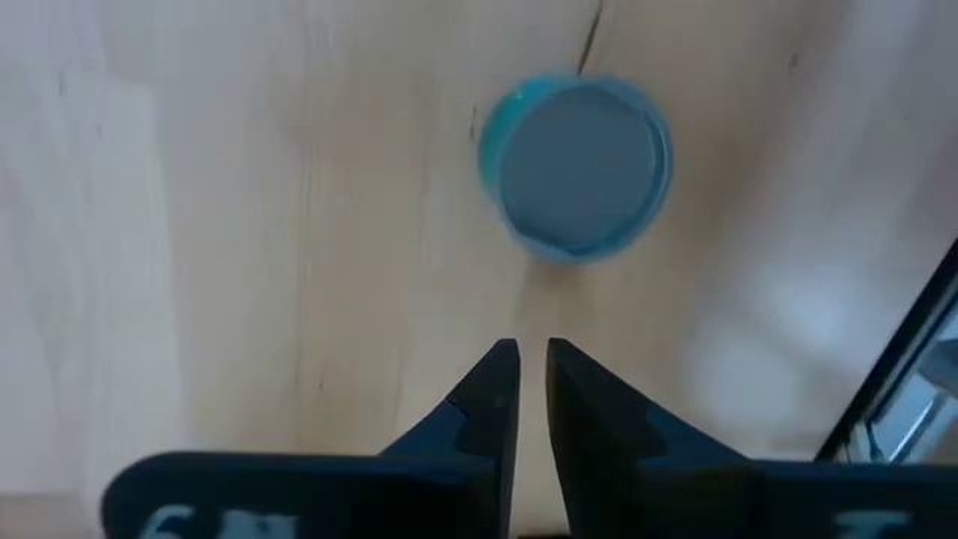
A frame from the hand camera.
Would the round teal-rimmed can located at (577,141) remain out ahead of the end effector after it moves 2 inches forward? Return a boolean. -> True
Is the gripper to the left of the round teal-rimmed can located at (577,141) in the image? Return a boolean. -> True
